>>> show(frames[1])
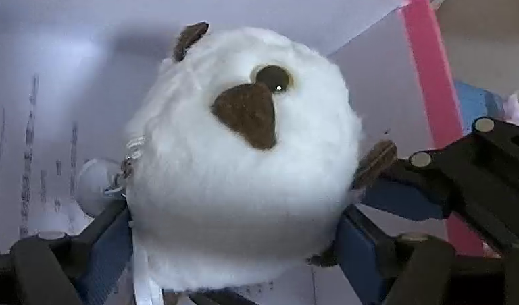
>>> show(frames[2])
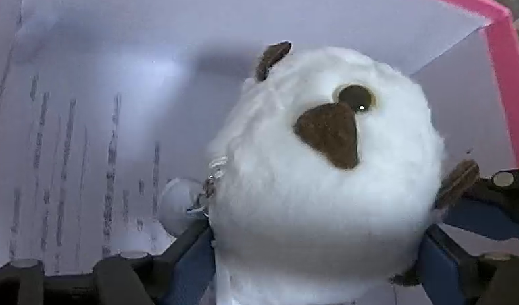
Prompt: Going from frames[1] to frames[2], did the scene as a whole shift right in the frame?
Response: Yes.

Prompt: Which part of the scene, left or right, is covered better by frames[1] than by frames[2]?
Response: Right.

